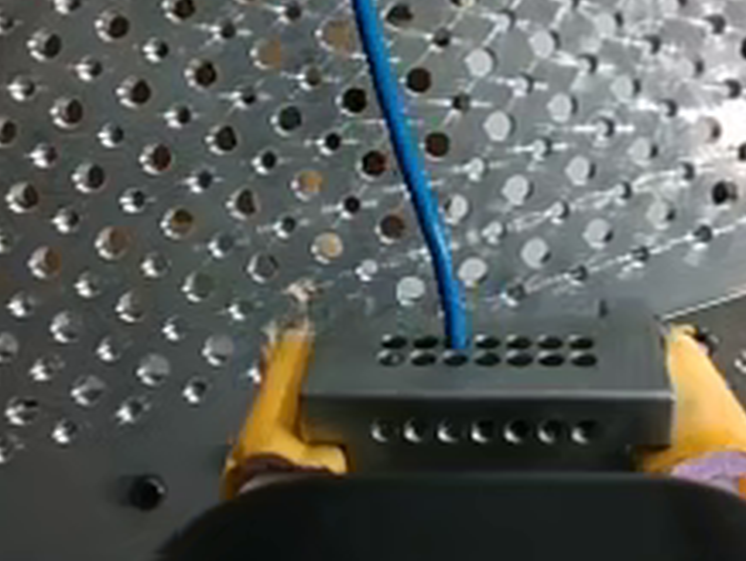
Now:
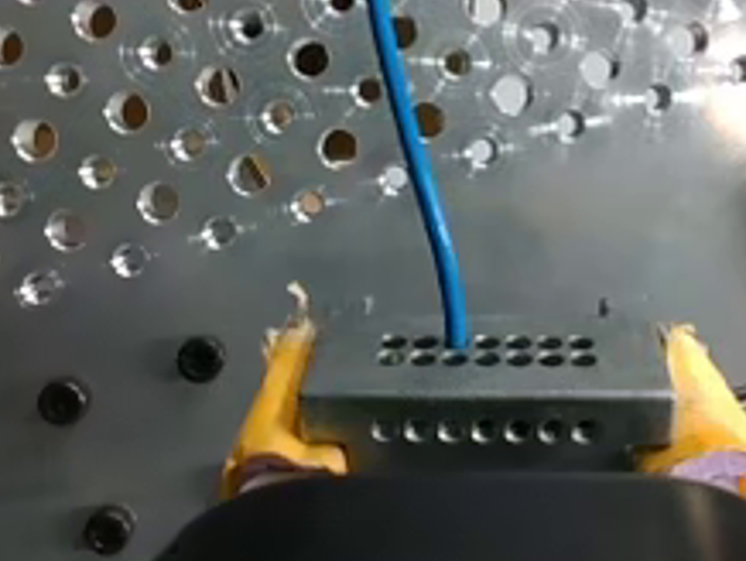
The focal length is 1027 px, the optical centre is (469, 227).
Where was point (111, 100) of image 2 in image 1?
[187, 278]
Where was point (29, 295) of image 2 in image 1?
[127, 416]
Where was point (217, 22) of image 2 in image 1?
[263, 223]
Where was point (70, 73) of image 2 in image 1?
[159, 259]
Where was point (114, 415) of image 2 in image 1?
[186, 501]
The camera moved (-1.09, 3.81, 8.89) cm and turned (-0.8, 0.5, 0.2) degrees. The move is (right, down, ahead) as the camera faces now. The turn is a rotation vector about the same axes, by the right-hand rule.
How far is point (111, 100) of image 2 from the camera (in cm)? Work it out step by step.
In image 1: (187, 278)
Lens distortion: small
Corrected for the turn = (187, 278) rotated by (0.8, -0.5, -0.2) degrees = (178, 265)
Parallax in y = 265 − 100 = 165 px
Pixels from centre = 265 − 227 = 38 px
Depth = (focal length × move down − pixels from centre × move ahead) ÷ parallax = (1027 × 3.81 − 38 × 8.89) ÷ 165 = (3912.87 − 337.82) ÷ 165 = 3575.05 ÷ 165 = 21.7 cm
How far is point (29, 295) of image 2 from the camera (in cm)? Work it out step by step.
In image 1: (127, 416)
Lens distortion: small
Corrected for the turn = (127, 416) rotated by (0.8, -0.5, -0.2) degrees = (119, 403)
Parallax in y = 403 − 295 = 108 px
Pixels from centre = 403 − 227 = 176 px
Depth = (focal length × move down − pixels from centre × move ahead) ÷ parallax = (1027 × 3.81 − 176 × 8.89) ÷ 108 = (3912.87 − 1564.64) ÷ 108 = 2348.23 ÷ 108 = 21.7 cm
